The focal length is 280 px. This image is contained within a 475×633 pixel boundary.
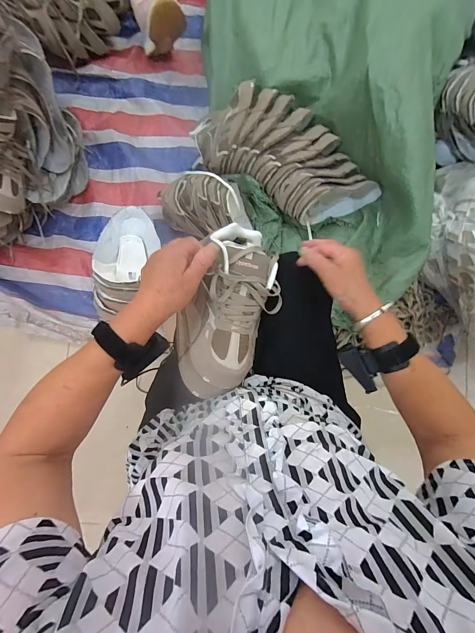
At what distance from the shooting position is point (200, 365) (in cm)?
39.5

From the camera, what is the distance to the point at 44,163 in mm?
742

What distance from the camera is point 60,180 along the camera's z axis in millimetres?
781

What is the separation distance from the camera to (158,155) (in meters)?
0.868

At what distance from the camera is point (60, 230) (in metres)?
0.833

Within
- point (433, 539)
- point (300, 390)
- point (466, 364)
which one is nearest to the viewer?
point (433, 539)

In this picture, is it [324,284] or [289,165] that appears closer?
[324,284]

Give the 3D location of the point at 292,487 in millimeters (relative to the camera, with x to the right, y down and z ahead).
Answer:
(45, 141, 232)

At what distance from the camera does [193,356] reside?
0.398 m

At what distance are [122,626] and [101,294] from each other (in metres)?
0.682

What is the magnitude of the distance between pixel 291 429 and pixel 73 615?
0.695ft

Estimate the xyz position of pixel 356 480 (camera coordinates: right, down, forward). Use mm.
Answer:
(109, 150, 257)

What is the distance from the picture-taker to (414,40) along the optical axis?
58.9cm

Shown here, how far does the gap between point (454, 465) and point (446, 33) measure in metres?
0.875

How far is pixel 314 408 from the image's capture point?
409 millimetres

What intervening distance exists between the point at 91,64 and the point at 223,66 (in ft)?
1.495

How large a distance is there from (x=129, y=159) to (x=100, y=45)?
348 millimetres

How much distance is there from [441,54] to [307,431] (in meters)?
0.871

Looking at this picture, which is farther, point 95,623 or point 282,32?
point 282,32

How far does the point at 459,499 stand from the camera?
0.810ft

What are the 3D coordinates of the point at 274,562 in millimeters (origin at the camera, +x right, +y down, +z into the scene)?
(24, 158, 180)

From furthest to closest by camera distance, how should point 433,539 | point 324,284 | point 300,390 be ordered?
1. point 300,390
2. point 324,284
3. point 433,539

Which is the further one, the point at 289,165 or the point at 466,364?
the point at 466,364
